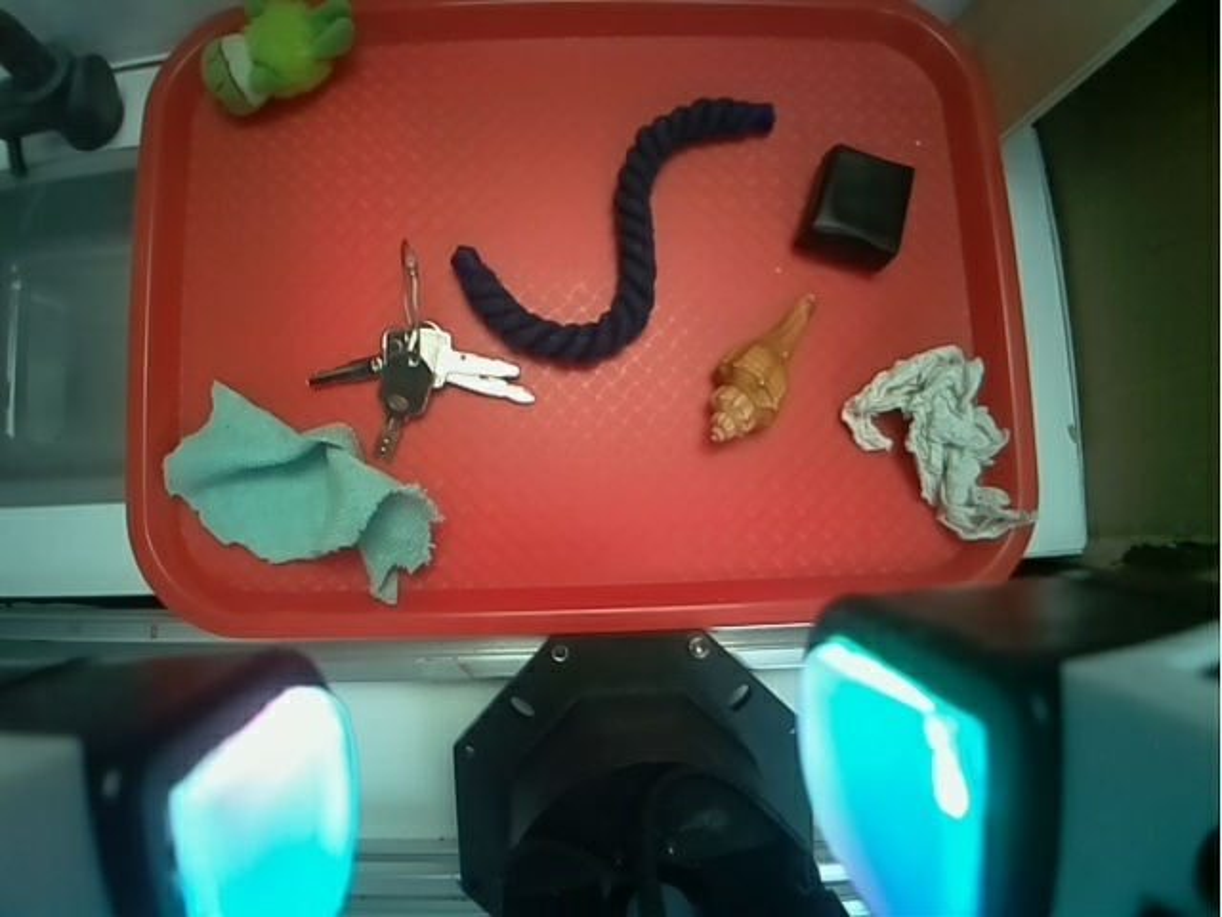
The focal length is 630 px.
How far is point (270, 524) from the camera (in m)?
0.271
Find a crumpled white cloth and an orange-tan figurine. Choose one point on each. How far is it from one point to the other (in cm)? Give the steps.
Crumpled white cloth: at (936, 436), depth ≈ 27.6 cm
Orange-tan figurine: at (758, 373), depth ≈ 27.1 cm
Gap in the image plane ≈ 8.6 cm
Depth gap = 27.6 − 27.1 = 0.5 cm
Distance = √(gap in the image plane² + depth gap²) = √(8.6² + 0.5²) = 8.6 cm
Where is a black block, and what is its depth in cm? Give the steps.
Position in the image: (858, 203)
Edge pixels: (840, 263), (876, 156)
Apparent span = √((876 − 840)² + (263 − 156)²) = 113 px
Physical span ≈ 4.9 cm
Distance = focal length × physical span / apparent span = 630 × 4.9 / 113 = 27.3 cm
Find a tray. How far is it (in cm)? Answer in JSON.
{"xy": [575, 518], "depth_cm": 28.1}
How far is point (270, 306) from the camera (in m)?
0.286
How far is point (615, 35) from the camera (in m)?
0.295
